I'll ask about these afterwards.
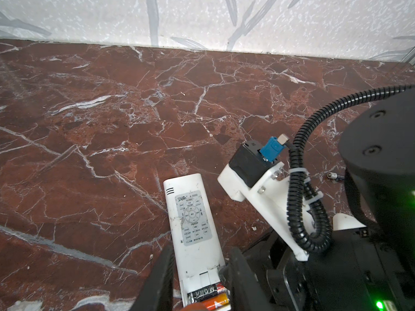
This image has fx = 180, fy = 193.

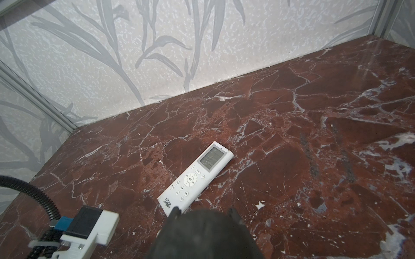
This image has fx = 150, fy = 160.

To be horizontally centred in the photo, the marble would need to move left.
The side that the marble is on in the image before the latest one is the left.
